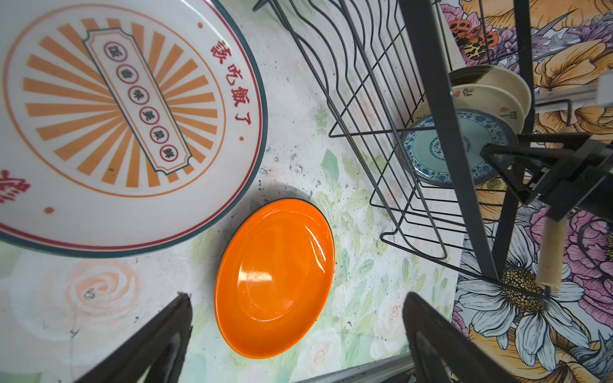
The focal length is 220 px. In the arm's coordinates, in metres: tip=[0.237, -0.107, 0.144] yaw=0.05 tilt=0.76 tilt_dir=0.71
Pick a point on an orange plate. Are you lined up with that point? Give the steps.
Orange plate: pixel (275, 273)
Where the gripper would land if lowered straight down: (209, 239)
Gap right in the image ≈ 0.067 m
Gap up in the image ≈ -0.044 m
Image right, in the arm's axes = (cos(yaw), sin(yaw)) = (cos(0.05), sin(0.05)) = (0.999, 0.050)
Image up, in the arm's axes = (-sin(yaw), cos(yaw)) = (-0.050, 0.999)
Move = gap right × image right + gap up × image up = 0.067 × (0.999, 0.050) + (-0.044) × (-0.050, 0.999) = (0.069, -0.041) m
Goal = tip + move = (0.237, -0.107) + (0.069, -0.041) = (0.306, -0.148) m
Distance to move = √(0.069² + (-0.041)²) = 0.080 m
Lined up (within 0.02 m)? 0.080 ≥ 0.02, so no
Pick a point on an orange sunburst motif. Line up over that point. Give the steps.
Orange sunburst motif: pixel (75, 128)
Where the gripper would land if lowered straight down: (209, 239)
Gap right in the image ≈ -0.082 m
Gap up in the image ≈ 0.081 m
Image right, in the arm's axes = (cos(yaw), sin(yaw)) = (cos(0.05), sin(0.05)) = (0.999, 0.050)
Image up, in the arm's axes = (-sin(yaw), cos(yaw)) = (-0.050, 0.999)
Move = gap right × image right + gap up × image up = -0.082 × (0.999, 0.050) + 0.081 × (-0.050, 0.999) = (-0.086, 0.077) m
Goal = tip + move = (0.237, -0.107) + (-0.086, 0.077) = (0.151, -0.030) m
Distance to move = √((-0.086)² + 0.077²) = 0.115 m
Already lined up (within 0.02 m)? 0.115 ≥ 0.02, so no
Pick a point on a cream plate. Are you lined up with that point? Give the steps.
Cream plate: pixel (132, 141)
Where the gripper would land if lowered straight down: (209, 239)
Gap right in the image ≈ -0.055 m
Gap up in the image ≈ 0.077 m
Image right, in the arm's axes = (cos(yaw), sin(yaw)) = (cos(0.05), sin(0.05)) = (0.999, 0.050)
Image up, in the arm's axes = (-sin(yaw), cos(yaw)) = (-0.050, 0.999)
Move = gap right × image right + gap up × image up = -0.055 × (0.999, 0.050) + 0.077 × (-0.050, 0.999) = (-0.059, 0.074) m
Goal = tip + move = (0.237, -0.107) + (-0.059, 0.074) = (0.178, -0.033) m
Distance to move = √((-0.059)² + 0.074²) = 0.095 m
Lined up (within 0.02 m)? 0.095 ≥ 0.02, so no
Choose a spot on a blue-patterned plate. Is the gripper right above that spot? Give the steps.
Blue-patterned plate: pixel (484, 128)
Where the gripper would land if lowered straight down: (209, 239)
Gap right in the image ≈ 0.337 m
Gap up in the image ≈ 0.117 m
Image right, in the arm's axes = (cos(yaw), sin(yaw)) = (cos(0.05), sin(0.05)) = (0.999, 0.050)
Image up, in the arm's axes = (-sin(yaw), cos(yaw)) = (-0.050, 0.999)
Move = gap right × image right + gap up × image up = 0.337 × (0.999, 0.050) + 0.117 × (-0.050, 0.999) = (0.331, 0.134) m
Goal = tip + move = (0.237, -0.107) + (0.331, 0.134) = (0.568, 0.027) m
Distance to move = √(0.331² + 0.134²) = 0.357 m
Lined up (within 0.02 m)? 0.357 ≥ 0.02, so no
